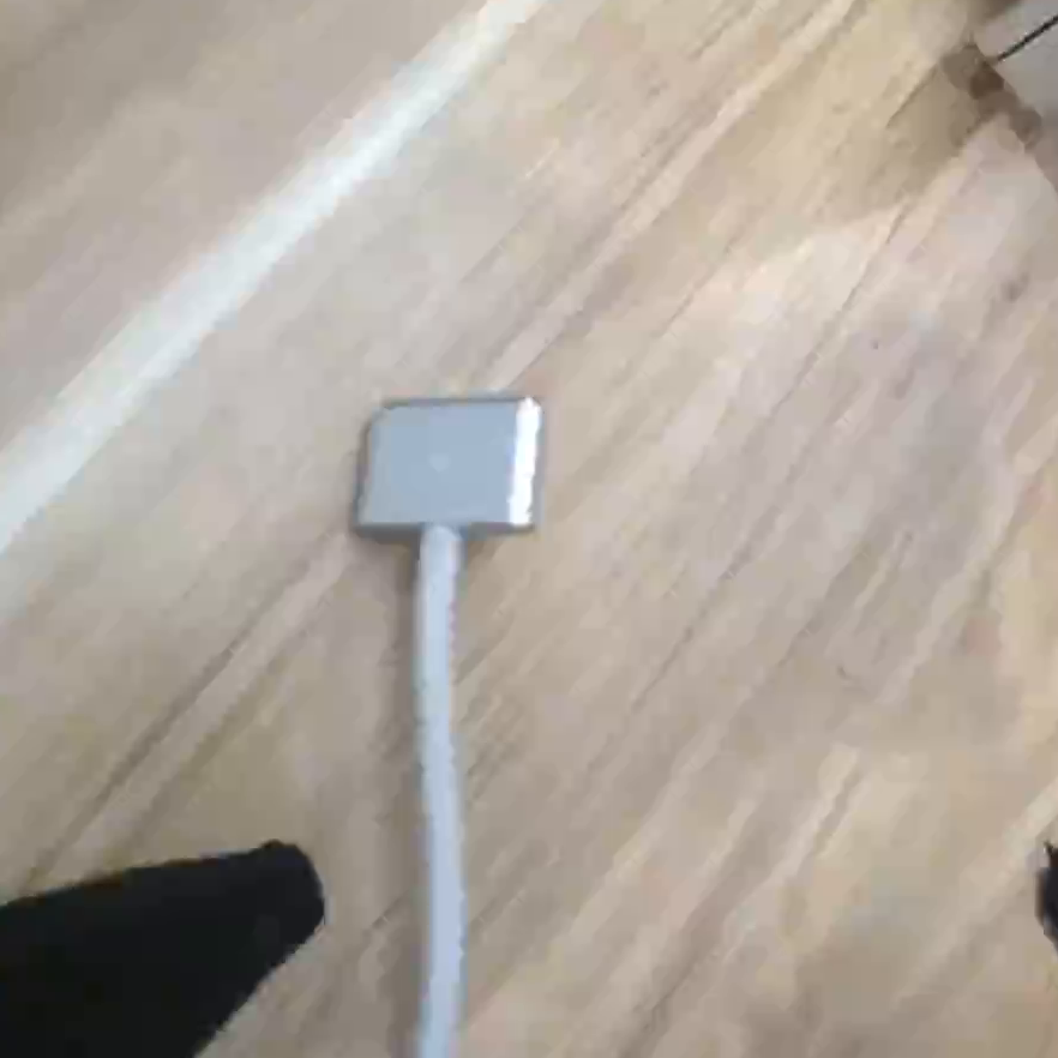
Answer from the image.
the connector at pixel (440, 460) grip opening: 0.5 inches
